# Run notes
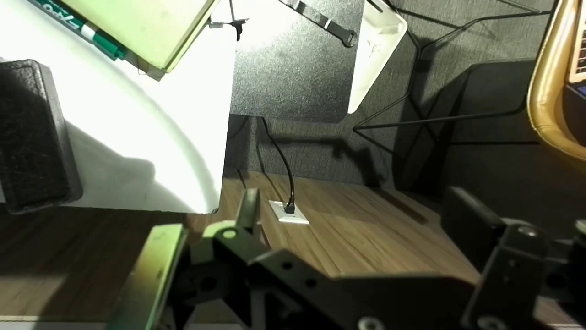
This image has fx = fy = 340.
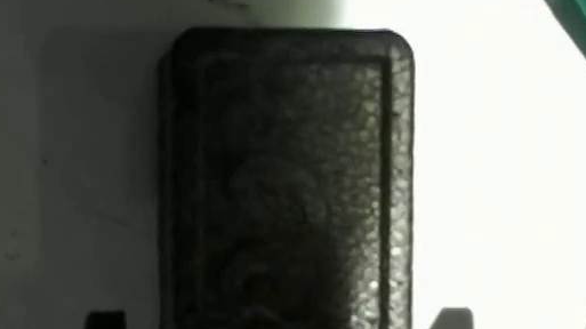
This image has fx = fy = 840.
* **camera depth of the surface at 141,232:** 192 millimeters.
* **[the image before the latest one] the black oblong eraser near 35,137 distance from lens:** 282 millimeters.
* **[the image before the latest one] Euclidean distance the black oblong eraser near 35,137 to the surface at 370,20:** 1183 millimeters.
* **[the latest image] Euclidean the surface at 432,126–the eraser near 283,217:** 53 millimeters.
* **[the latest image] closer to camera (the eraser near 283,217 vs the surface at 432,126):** The eraser near 283,217.
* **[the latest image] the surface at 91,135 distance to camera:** 191 millimeters.
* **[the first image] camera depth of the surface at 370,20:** 1226 millimeters.
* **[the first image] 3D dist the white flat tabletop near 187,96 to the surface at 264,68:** 104 millimeters.
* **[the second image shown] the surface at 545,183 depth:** 209 millimeters.
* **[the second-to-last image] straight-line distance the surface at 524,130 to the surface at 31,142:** 1381 millimeters.
